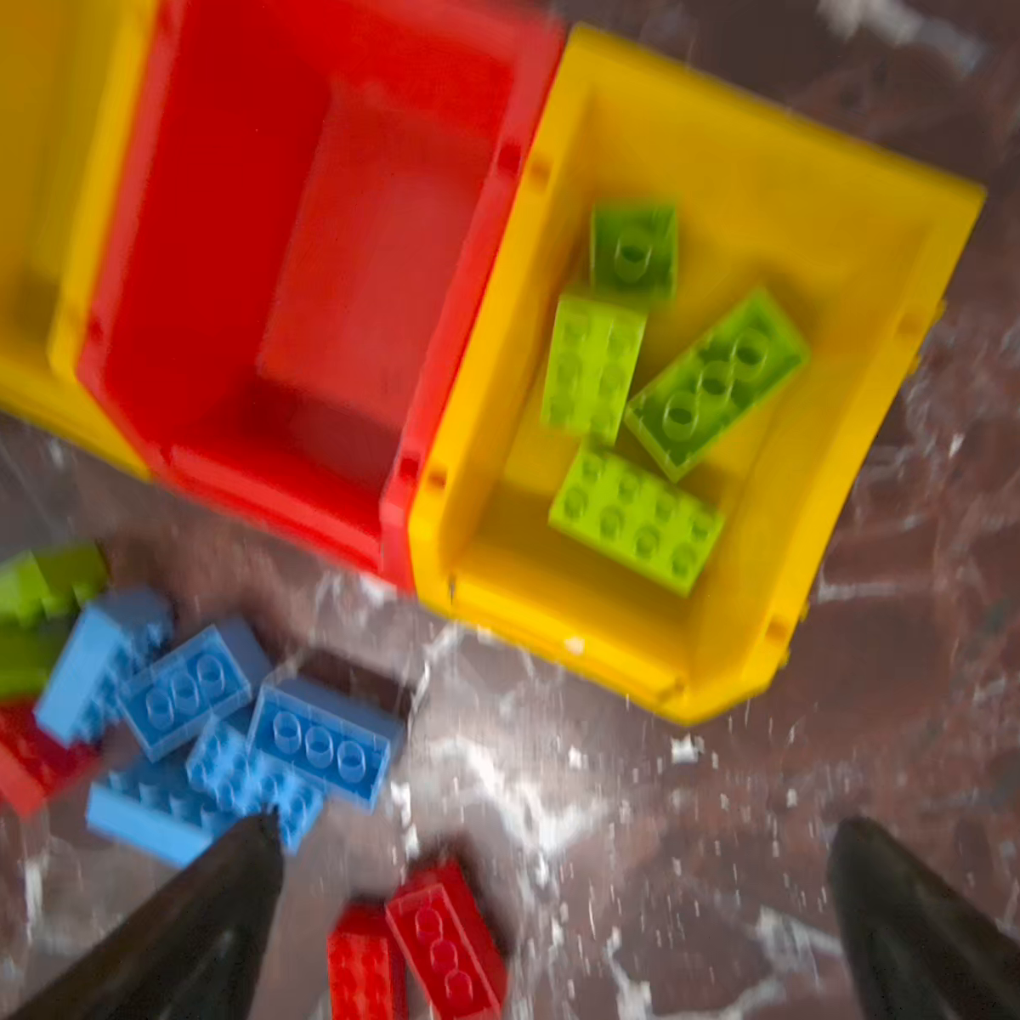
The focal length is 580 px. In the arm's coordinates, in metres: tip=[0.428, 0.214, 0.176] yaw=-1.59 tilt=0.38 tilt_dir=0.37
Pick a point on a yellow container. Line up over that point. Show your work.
Yellow container: at (819, 218)
Going straight down, the gripper lands at: (590, 612)
Offset right in the image ≈ 0.070 m
Offset up in the image ≈ 0.125 m
Image right, in the arm's axes = (cos(yaw), sin(yaw)) = (cos(-1.59), sin(-1.59)) = (-0.019, -1.000)
Image up, in the arm's axes = (-sin(yaw), cos(yaw)) = (1.000, -0.019)
Move = offset right · image right + offset up · image up = 0.070 · (-0.019, -1.000) + 0.125 · (1.000, -0.019) = (0.124, -0.072) m
New position = tip + move = (0.428, 0.214) + (0.124, -0.072) = (0.552, 0.142) m
Distance to move = √(0.124² + (-0.072)²) = 0.143 m
Lined up before the move (within 0.02 m)? 0.143 ≥ 0.02, so no
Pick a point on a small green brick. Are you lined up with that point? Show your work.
Small green brick: at (655, 529)
Going straight down, the gripper lands at: (590, 612)
Offset right in the image ≈ 0.024 m
Offset up in the image ≈ 0.029 m
Image right, in the arm's axes = (cos(yaw), sin(yaw)) = (cos(-1.59), sin(-1.59)) = (-0.019, -1.000)
Image up, in the arm's axes = (-sin(yaw), cos(yaw)) = (1.000, -0.019)
Move = offset right · image right + offset up · image up = 0.024 · (-0.019, -1.000) + 0.029 · (1.000, -0.019) = (0.029, -0.025) m
New position = tip + move = (0.428, 0.214) + (0.029, -0.025) = (0.457, 0.189) m
Distance to move = √(0.029² + (-0.025)²) = 0.038 m
Lined up (within 0.02 m)? 0.038 ≥ 0.02, so no
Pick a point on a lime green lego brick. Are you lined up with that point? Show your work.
Lime green lego brick: at (598, 331)
Going straight down, the gripper lands at: (590, 612)
Offset right in the image ≈ 0.002 m
Offset up in the image ≈ 0.098 m
Image right, in the arm's axes = (cos(yaw), sin(yaw)) = (cos(-1.59), sin(-1.59)) = (-0.019, -1.000)
Image up, in the arm's axes = (-sin(yaw), cos(yaw)) = (1.000, -0.019)
Move = offset right · image right + offset up · image up = 0.002 · (-0.019, -1.000) + 0.098 · (1.000, -0.019) = (0.098, -0.004) m
New position = tip + move = (0.428, 0.214) + (0.098, -0.004) = (0.526, 0.210) m
Distance to move = √(0.098² + (-0.004)²) = 0.098 m
Lined up (within 0.02 m)? 0.098 ≥ 0.02, so no
